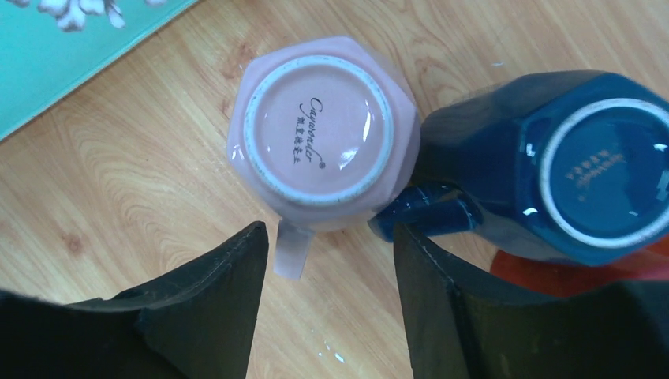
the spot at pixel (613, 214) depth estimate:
0.108 m.
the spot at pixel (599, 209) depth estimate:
0.108 m.
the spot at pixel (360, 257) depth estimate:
0.226 m.
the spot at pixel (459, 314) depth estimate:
0.072 m.
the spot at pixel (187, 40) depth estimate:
0.212 m.
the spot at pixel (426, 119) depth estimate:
0.208 m.
